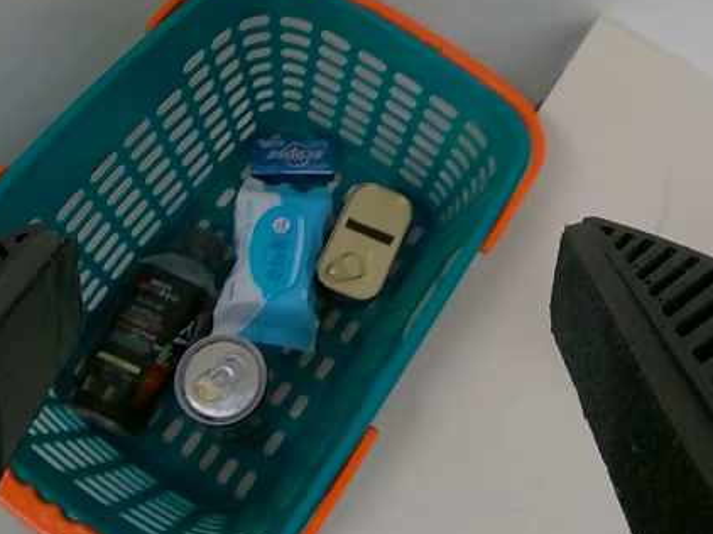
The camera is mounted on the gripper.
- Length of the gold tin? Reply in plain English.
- 99 millimeters or so.
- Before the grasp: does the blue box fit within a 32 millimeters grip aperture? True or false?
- false
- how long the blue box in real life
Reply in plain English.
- 74 millimeters or so.
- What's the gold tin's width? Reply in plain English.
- Around 57 millimeters across.
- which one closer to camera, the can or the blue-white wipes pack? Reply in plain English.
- Looks like the can.
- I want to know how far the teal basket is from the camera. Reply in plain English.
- That's 361 millimeters.
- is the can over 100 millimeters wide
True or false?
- false
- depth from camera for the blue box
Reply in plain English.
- That's 607 millimeters.
